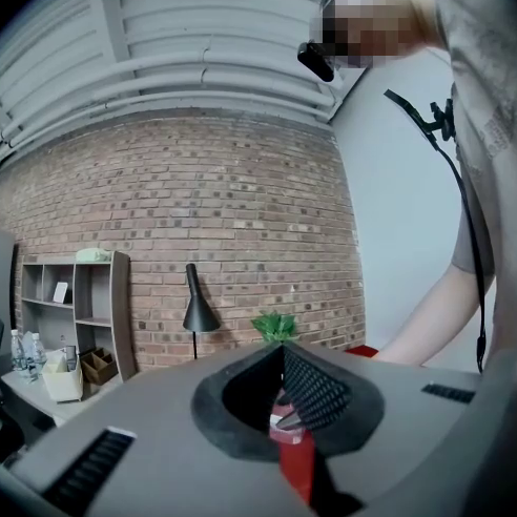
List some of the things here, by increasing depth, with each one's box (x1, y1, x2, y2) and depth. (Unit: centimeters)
1. black lamp: [183, 264, 221, 359]; 53.7 cm
2. green potted plant: [251, 311, 296, 342]; 69.3 cm

